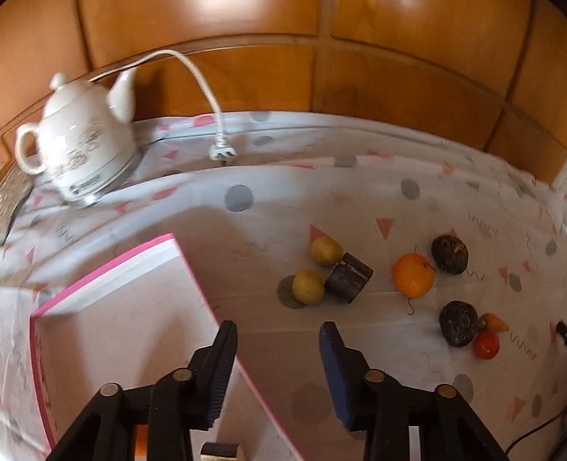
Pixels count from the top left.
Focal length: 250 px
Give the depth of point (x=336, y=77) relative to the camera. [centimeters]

About 33.2 centimeters from the camera.

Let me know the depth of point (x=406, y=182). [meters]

About 0.301 meters from the camera.

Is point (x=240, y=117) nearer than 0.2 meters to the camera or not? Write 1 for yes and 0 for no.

0

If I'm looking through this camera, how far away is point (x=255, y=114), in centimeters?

35.8 centimeters from the camera.

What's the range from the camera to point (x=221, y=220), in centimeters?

Roughly 24.8 centimeters from the viewpoint.

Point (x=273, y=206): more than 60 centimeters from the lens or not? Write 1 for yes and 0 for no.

0

